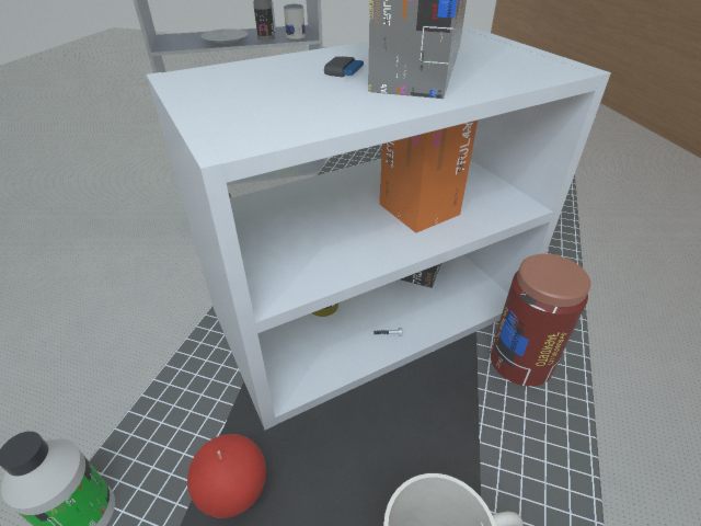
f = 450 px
The camera sees the plug at pixel (343,66) at a depth of 16in.
The bottle at pixel (53,483) lies at roughly 14in from the camera.
From where the picture was taken, the box at pixel (426,175) is about 18in away.
